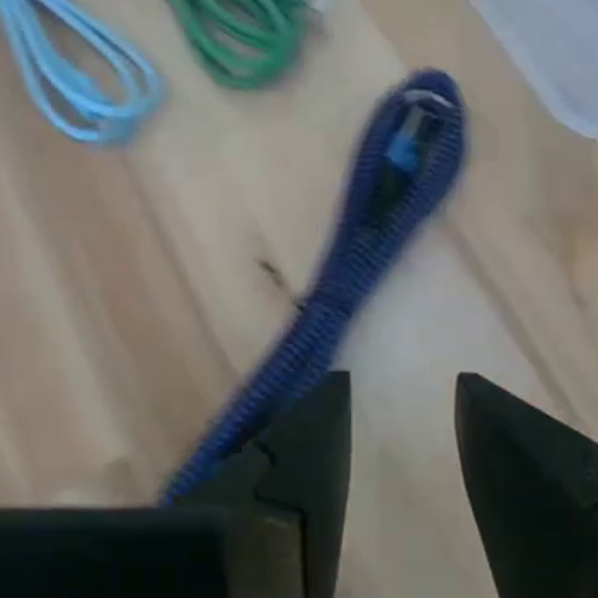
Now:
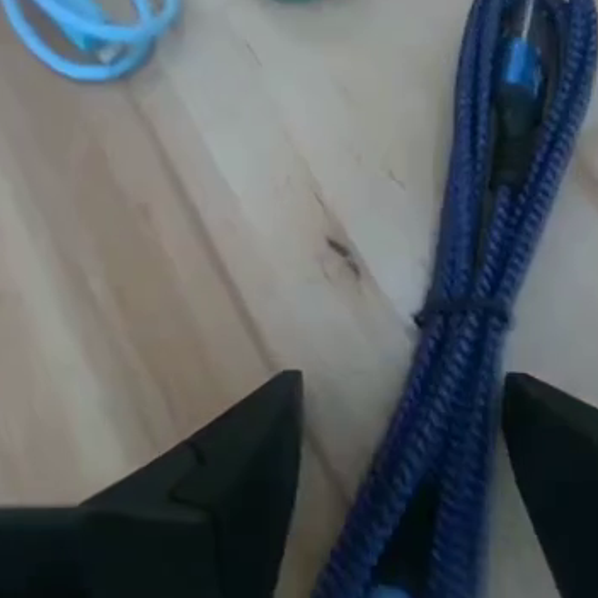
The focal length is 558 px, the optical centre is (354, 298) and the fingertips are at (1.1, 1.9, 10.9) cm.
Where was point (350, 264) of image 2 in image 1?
[274, 279]
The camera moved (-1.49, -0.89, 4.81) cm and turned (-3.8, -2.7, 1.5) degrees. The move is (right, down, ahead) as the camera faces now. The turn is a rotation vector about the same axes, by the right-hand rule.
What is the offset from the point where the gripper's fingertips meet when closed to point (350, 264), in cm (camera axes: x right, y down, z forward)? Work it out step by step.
Match in image 1: (274, 279)
Lens distortion: small
Without the rotation = (274, 279) rotated by (3.8, 2.7, -1.5) degrees = (299, 244)
Shift in x = 299 - 350 = -51 px
Pixels from centre = 299 - 354 = -55 px
Depth = (focal length * move right - pixels from centre * move ahead) / shift = (558 * (-1.49) - (-55) * 4.81) / (-51) = (-831.42 - (-264.55)) / (-51) = -566.87 / (-51) = 11.1 cm
Right of the camera = (x - centre x) * depth / focal length = (350 - 354) * 11.1 / 558 = -0.1 cm
Down from the camera = (y - centre y) * depth / focal length = (264 - 298) * 11.1 / 558 = -0.7 cm
From the fingertips = (right, down, depth) - fingertips = (-0.1, -0.7, 11.1) - (1.1, 1.9, 10.9) = (-1.2, -2.6, 0.2) cm
Is that point where the fingertips would close? no
